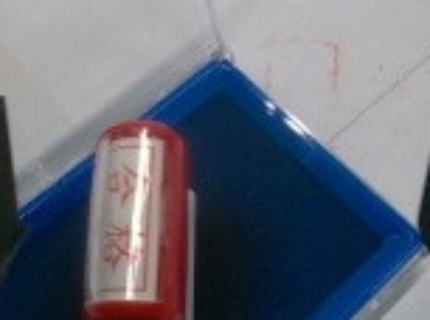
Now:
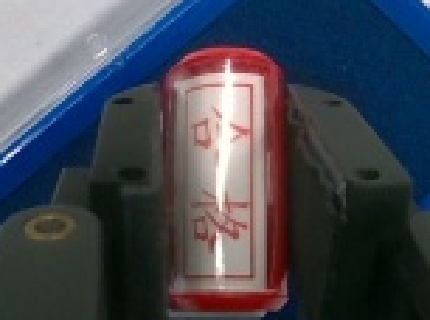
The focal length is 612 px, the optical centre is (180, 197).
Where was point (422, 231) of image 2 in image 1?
on the gripper
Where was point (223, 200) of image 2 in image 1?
moved
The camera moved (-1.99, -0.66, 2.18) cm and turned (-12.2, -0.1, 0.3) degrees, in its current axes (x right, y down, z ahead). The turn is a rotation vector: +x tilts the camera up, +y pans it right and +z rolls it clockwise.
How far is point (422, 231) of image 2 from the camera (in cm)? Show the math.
In image 1: it moves with the camera, so can't triangulate
Depth by eye ≈ 7.9 cm
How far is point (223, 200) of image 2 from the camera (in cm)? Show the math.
In image 1: it moved, so can't triangulate
Depth by eye ≈ 10.5 cm
